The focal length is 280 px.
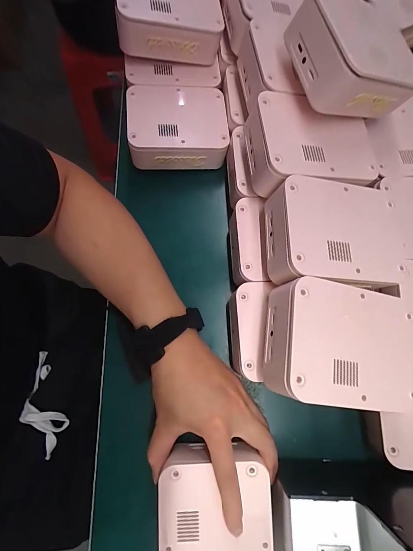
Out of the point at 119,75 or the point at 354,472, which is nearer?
the point at 354,472

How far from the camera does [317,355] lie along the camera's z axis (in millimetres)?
219

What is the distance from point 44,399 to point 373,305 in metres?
0.402

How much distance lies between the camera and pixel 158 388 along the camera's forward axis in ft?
0.842

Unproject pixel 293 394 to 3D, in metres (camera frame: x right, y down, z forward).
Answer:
(0.065, 0.089, 0.209)

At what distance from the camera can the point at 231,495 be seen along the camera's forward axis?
23.2 centimetres

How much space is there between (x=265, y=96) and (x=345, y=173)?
0.111 metres

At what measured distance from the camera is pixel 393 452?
0.261 meters

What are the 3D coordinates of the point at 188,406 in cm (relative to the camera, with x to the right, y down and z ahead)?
(-1.5, 11.2, 24.0)

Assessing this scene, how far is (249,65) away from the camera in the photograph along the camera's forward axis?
1.088 feet

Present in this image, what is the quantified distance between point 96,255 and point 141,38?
275mm

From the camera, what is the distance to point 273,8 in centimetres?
32.5

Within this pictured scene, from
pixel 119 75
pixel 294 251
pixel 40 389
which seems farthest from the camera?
pixel 119 75

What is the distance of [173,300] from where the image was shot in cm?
29.6

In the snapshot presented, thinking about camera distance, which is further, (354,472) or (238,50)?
(238,50)

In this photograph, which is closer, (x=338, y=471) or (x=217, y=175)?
(x=338, y=471)

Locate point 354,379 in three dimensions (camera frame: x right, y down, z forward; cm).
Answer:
(11.7, 8.3, 22.2)

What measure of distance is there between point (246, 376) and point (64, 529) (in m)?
0.335

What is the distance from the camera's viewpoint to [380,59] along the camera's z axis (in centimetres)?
24.9

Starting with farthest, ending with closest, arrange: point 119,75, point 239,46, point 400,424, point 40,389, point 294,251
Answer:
1. point 119,75
2. point 40,389
3. point 239,46
4. point 400,424
5. point 294,251

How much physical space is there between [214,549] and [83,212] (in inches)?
12.99

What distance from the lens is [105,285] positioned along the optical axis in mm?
296

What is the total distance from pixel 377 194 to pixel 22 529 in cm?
57.4
